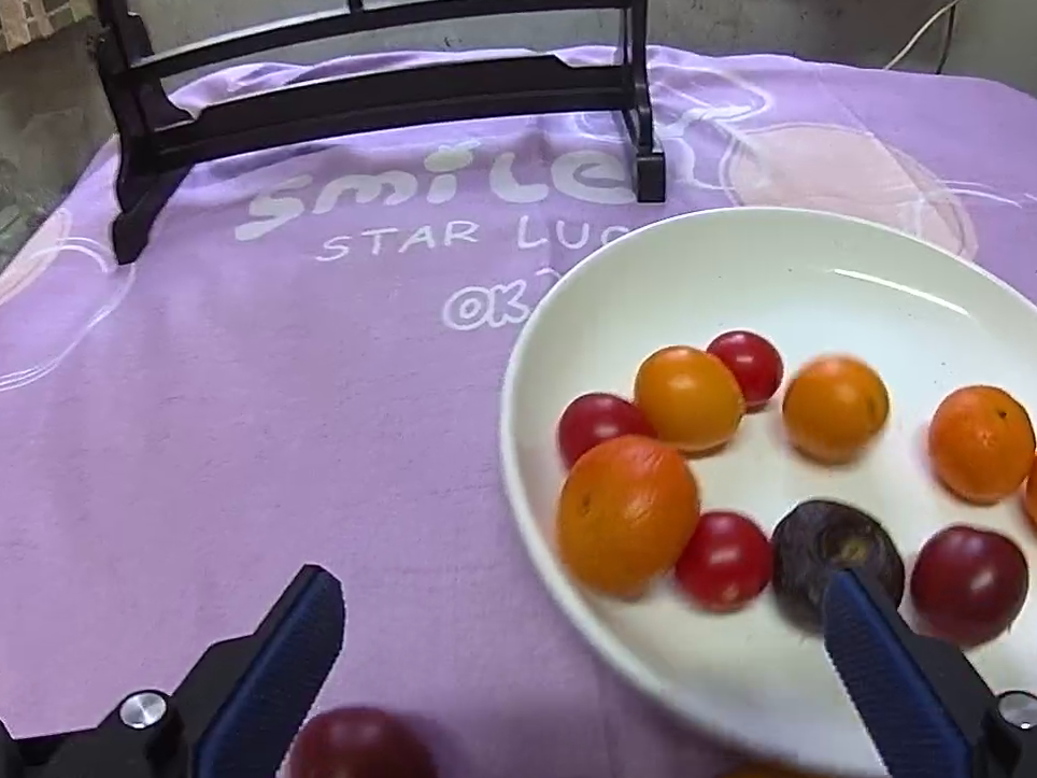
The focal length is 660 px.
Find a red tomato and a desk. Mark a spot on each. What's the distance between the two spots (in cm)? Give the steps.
Red tomato: at (723, 560), depth ≈ 18.1 cm
Desk: at (160, 444), depth ≈ 24.3 cm
Difference in the image plane ≈ 22.3 cm
Depth difference = 24.3 - 18.1 = 6.2 cm
Straight-line distance = √(difference in the image plane² + depth difference²) = √(22.3² + 6.2²) = 23.1 cm
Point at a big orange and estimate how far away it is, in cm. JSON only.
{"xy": [626, 514], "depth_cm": 17.3}
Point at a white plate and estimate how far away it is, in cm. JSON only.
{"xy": [807, 272], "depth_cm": 29.9}
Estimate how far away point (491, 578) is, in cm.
21.1
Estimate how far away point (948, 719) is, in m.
0.07
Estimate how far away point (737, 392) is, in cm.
22.6
